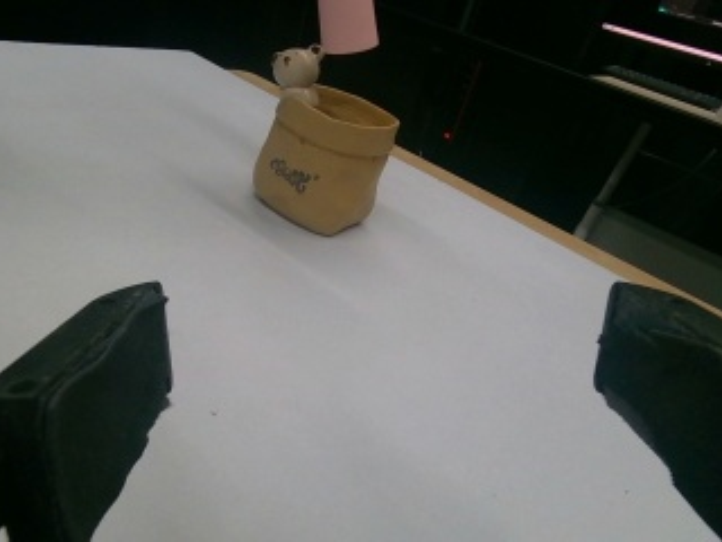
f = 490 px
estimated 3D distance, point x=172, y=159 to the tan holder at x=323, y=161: 134 mm.
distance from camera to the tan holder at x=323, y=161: 298 mm.
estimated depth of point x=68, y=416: 59 mm.
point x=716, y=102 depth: 1226 mm.
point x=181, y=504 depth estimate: 153 mm.
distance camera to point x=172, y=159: 360 mm.
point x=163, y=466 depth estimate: 162 mm.
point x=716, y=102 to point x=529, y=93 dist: 544 mm.
